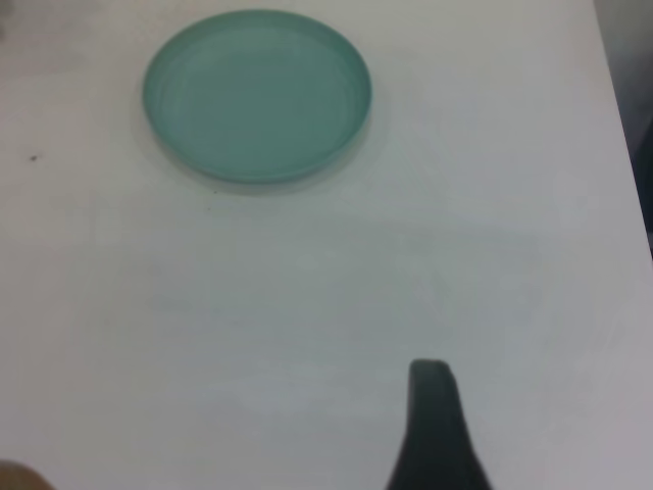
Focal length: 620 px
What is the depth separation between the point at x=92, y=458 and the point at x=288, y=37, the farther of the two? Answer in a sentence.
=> It's 193 mm deeper.
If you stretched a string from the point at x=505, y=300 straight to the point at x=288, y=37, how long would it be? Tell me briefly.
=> Roughly 327 mm in a straight line.
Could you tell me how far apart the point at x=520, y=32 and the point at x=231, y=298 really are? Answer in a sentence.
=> They're about 420 mm apart.
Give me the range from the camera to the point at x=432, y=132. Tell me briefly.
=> Approximately 575 mm.
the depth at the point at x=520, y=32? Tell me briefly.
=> Looks like 651 mm.
